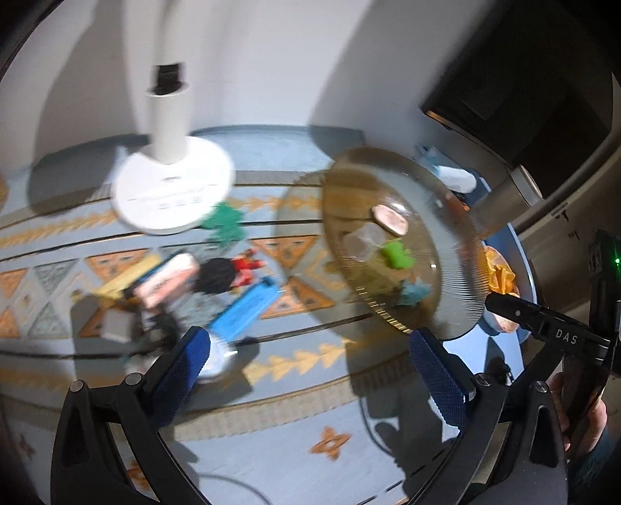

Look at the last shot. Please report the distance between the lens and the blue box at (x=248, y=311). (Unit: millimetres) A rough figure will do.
216 millimeters
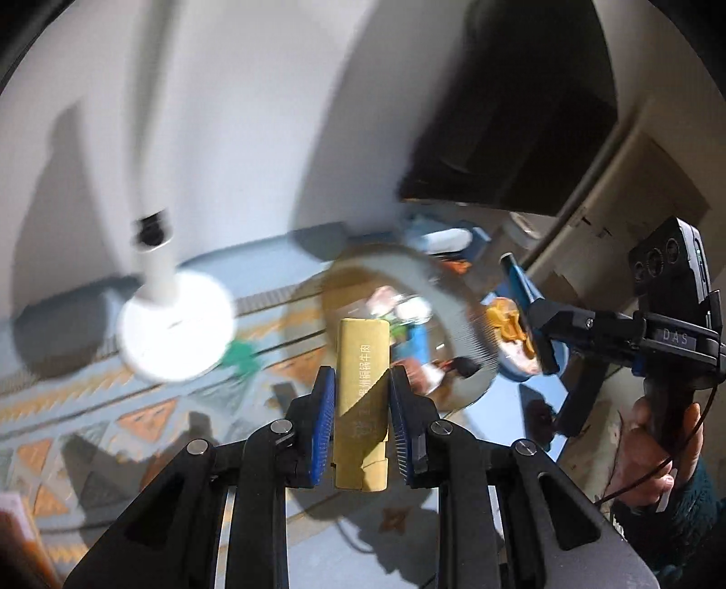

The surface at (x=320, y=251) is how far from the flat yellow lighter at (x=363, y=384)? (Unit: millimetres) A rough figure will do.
377 millimeters
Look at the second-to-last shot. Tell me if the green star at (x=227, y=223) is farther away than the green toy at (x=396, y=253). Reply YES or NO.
NO
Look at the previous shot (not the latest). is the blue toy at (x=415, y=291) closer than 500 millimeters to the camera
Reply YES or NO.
YES
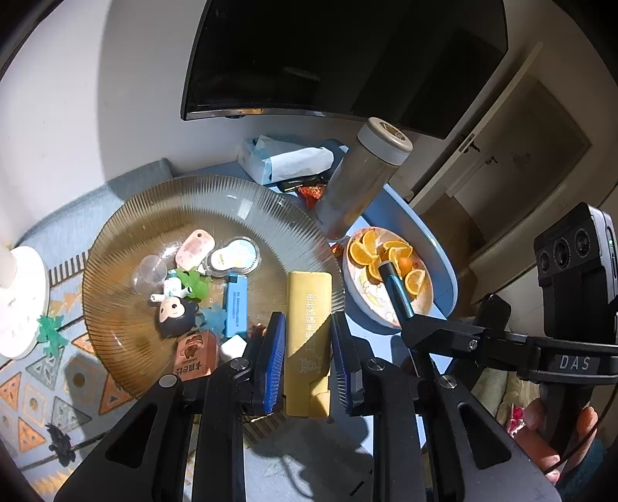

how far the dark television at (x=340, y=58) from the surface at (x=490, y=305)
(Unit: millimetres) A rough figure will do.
360 millimeters
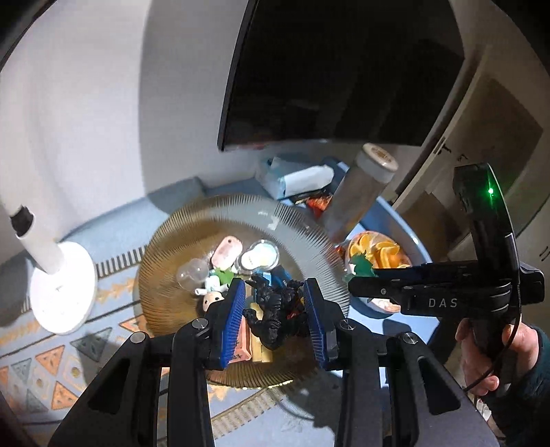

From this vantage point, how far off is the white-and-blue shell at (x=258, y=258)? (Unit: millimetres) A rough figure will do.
322 millimeters
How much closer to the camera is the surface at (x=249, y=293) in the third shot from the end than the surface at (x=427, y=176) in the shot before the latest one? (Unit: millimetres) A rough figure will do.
1210 millimeters
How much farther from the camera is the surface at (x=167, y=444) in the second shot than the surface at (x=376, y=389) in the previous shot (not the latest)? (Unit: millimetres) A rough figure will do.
141 millimeters
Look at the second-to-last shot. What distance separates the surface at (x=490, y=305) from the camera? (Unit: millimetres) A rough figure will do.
229 millimeters
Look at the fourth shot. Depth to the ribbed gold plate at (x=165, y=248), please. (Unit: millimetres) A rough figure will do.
261 millimeters
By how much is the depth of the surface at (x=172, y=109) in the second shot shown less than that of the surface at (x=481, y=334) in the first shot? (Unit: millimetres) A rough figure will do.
145 millimeters
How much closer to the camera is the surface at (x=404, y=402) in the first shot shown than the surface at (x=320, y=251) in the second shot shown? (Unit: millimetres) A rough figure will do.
234 millimeters
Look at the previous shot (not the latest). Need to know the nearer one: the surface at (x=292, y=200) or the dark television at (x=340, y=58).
The dark television at (x=340, y=58)
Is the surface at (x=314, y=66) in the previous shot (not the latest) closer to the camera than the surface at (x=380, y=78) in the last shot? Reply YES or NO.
YES
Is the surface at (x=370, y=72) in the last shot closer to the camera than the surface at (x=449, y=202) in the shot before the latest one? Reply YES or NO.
YES
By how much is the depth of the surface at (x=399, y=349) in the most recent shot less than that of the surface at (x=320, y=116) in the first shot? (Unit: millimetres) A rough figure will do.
276 millimeters
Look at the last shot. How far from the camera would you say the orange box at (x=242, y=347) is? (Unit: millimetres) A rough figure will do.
205 millimeters
